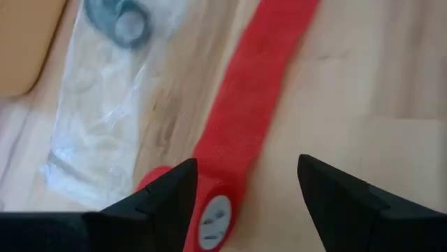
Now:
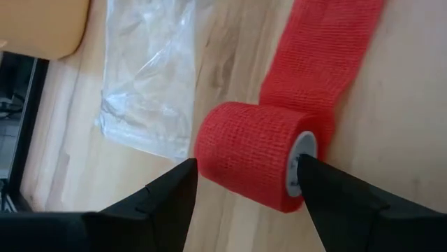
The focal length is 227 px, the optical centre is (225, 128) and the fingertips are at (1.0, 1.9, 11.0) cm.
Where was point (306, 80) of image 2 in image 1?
[226, 149]
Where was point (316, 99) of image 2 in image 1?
[232, 167]
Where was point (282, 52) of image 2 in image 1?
[211, 123]
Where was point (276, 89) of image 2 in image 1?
[205, 155]
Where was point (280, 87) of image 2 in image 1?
[207, 153]
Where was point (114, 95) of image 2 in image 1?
[62, 148]
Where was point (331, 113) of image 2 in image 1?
[242, 181]
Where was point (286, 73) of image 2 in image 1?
[212, 142]
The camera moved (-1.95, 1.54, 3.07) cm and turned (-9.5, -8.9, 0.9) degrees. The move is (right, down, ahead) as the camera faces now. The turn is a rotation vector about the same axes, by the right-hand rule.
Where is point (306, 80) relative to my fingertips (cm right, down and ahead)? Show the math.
Match in image 1: (226, 149)
Lens distortion: small
With the camera's turn undone = (226, 149) rotated by (9.5, 8.9, -0.9) degrees = (262, 111)
Disparity in x = 262 - 306 = -44 px
Pixels from centre = 262 - 225 = 37 px
Depth = (focal length * move right - pixels from centre * move ahead) / disparity = (227 * (-1.95) - 37 * 3.07) / (-44) = (-442.65 - 113.59) / (-44) = -556.24 / (-44) = 12.6 cm
Right of the camera = (x - centre x) * depth / focal length = (306 - 225) * 12.6 / 227 = 4.5 cm
Down from the camera = (y - centre y) * depth / focal length = (80 - 128) * 12.6 / 227 = -2.7 cm
From the fingertips = (right, down, depth) - fingertips = (4.5, -2.7, 12.6) - (1.0, 1.9, 11.0) = (3.5, -4.6, 1.6) cm
Between the fingers? no
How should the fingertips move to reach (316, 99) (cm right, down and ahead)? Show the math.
Match in image 1: (232, 167)
Lens distortion: small
With the camera's turn undone = (232, 167) rotated by (9.5, 8.9, -0.9) degrees = (268, 129)
Disparity in x = 268 - 316 = -48 px
Pixels from centre = 268 - 225 = 43 px
Depth = (focal length * move right - pixels from centre * move ahead) / disparity = (227 * (-1.95) - 43 * 3.07) / (-48) = (-442.65 - 132.01) / (-48) = -574.66 / (-48) = 12.0 cm
Right of the camera = (x - centre x) * depth / focal length = (316 - 225) * 12.0 / 227 = 4.8 cm
Down from the camera = (y - centre y) * depth / focal length = (99 - 128) * 12.0 / 227 = -1.5 cm
From the fingertips = (right, down, depth) - fingertips = (4.8, -1.5, 12.0) - (1.0, 1.9, 11.0) = (3.8, -3.4, 1.0) cm
Between the fingers? no
